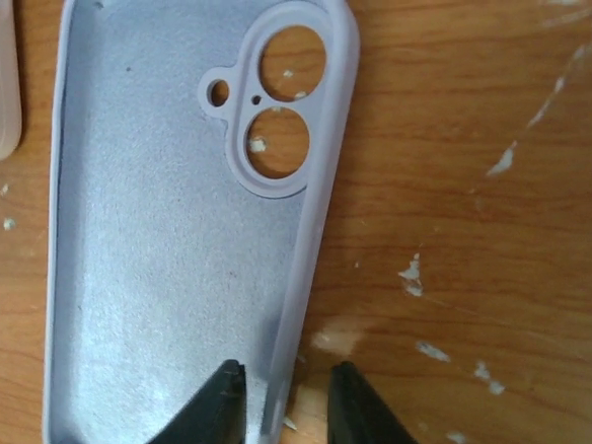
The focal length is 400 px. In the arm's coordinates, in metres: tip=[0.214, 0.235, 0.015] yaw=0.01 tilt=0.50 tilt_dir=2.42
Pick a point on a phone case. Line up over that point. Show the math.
Phone case: pixel (181, 252)
Going straight down, the gripper lands at: (297, 368)
Offset right in the image ≈ -0.034 m
Offset up in the image ≈ 0.027 m
Image right, in the arm's axes = (cos(yaw), sin(yaw)) = (cos(0.01), sin(0.01)) = (1.000, 0.010)
Image up, in the arm's axes = (-sin(yaw), cos(yaw)) = (-0.010, 1.000)
Move = offset right × image right + offset up × image up = -0.034 × (1.000, 0.010) + 0.027 × (-0.010, 1.000) = (-0.034, 0.027) m
Target = tip + move = (0.214, 0.235) + (-0.034, 0.027) = (0.180, 0.262) m
Length of the move = √((-0.034)² + 0.027²) = 0.043 m
Lined up to begin with (within 0.02 m)? 0.043 ≥ 0.02, so no
